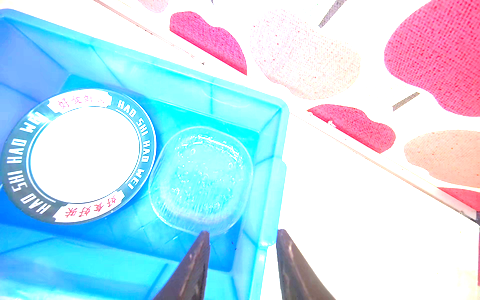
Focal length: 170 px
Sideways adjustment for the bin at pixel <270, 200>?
1.3in to the right or so.
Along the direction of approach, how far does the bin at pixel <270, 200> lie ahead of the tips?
Something like 3.2in.
